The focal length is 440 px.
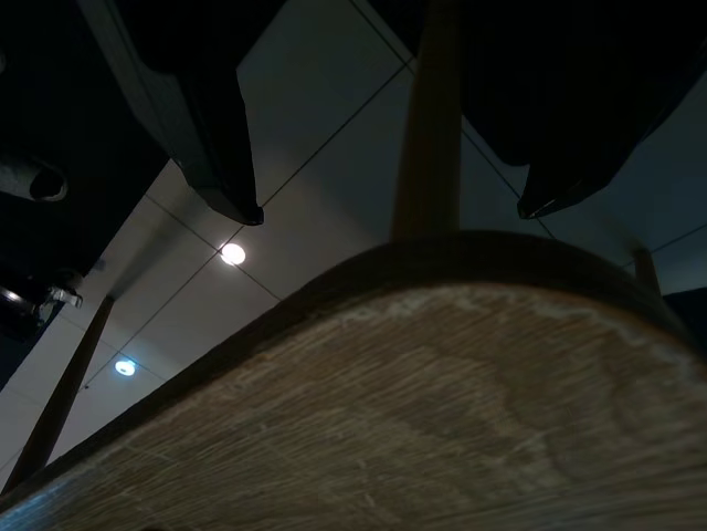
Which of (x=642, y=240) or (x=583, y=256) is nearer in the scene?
(x=583, y=256)

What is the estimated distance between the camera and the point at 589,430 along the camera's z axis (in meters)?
0.06

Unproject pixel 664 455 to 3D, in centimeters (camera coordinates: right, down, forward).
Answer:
(4.3, 2.7, 6.3)

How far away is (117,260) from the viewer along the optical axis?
107.8 cm

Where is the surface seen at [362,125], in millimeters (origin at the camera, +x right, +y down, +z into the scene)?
(8, -253, 800)

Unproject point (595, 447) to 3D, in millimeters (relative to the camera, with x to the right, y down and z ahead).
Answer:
(34, 26, 64)

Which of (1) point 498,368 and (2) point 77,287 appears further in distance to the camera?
(2) point 77,287

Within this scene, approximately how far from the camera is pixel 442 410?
0.222 feet

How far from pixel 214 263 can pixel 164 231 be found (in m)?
0.13

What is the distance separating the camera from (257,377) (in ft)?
0.23

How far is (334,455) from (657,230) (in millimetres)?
976

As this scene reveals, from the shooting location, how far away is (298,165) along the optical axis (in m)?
0.85

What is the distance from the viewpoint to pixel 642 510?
7.3 cm

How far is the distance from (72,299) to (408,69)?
0.94m

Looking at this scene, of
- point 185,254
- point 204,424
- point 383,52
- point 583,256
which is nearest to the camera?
point 583,256

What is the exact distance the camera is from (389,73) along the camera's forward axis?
0.74 meters

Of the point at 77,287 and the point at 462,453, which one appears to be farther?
the point at 77,287

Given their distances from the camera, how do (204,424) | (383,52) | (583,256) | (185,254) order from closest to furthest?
1. (583,256)
2. (204,424)
3. (383,52)
4. (185,254)

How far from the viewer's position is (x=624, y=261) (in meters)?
0.91

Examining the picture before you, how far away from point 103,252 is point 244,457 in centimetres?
115.3

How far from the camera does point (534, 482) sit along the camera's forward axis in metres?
0.07

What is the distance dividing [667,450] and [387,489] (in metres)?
0.05
